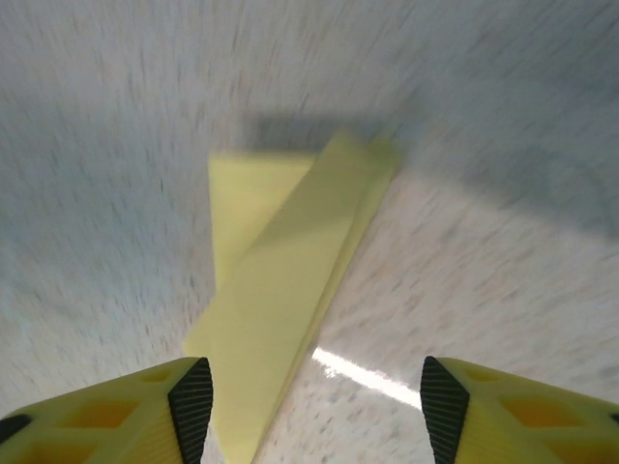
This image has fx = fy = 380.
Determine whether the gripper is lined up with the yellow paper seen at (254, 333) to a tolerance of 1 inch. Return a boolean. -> False
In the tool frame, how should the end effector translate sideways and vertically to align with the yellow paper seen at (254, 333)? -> 2.9 centimetres left; 5.2 centimetres down.
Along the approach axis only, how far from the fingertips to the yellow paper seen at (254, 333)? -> 7.6 centimetres.
